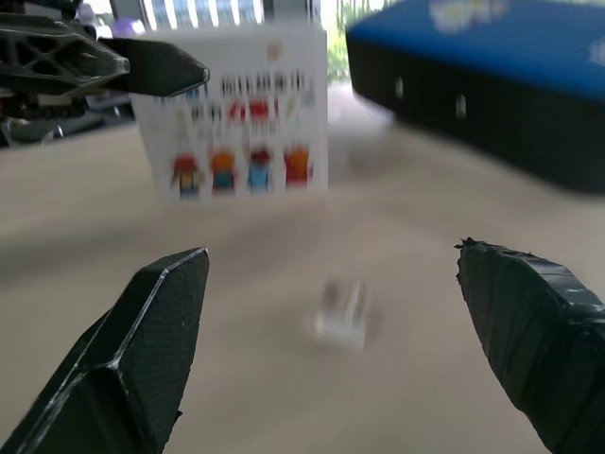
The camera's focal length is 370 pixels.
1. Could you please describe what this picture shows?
Two black gripper fingers frame a small, blurry whitish object on a beige surface, with a white panel printed with colourful cartoon figures and a blue-topped black case behind it.
2. what's the real distance the box seen at (237, 124) to the surface at (329, 304)
(Unit: centimeters) Roughly is fine.
18 centimetres
3. which is nearer, the surface at (159, 377) or the box seen at (237, 124)
The surface at (159, 377)
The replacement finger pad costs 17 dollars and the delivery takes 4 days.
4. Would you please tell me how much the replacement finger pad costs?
The replacement finger pad costs 17 dollars.
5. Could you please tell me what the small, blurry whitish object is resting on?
On the beige surface.
